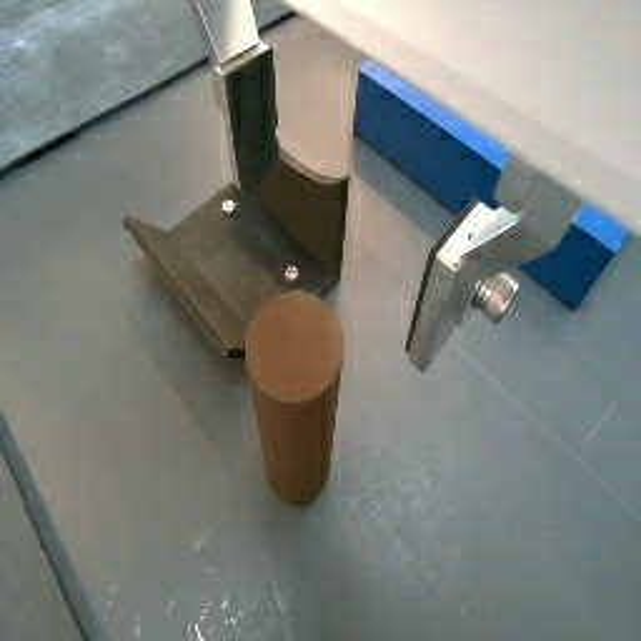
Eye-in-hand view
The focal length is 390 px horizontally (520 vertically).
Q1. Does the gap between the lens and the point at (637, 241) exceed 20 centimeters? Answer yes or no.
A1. Yes

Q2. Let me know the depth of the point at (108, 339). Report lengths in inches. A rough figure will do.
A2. Approx. 11 inches

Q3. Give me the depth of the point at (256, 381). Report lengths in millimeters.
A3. Approx. 151 millimeters

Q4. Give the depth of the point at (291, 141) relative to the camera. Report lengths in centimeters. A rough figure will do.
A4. Approx. 38 centimeters

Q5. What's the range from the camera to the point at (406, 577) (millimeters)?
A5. Approx. 212 millimeters

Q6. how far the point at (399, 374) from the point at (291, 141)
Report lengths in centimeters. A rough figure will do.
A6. Approx. 21 centimeters

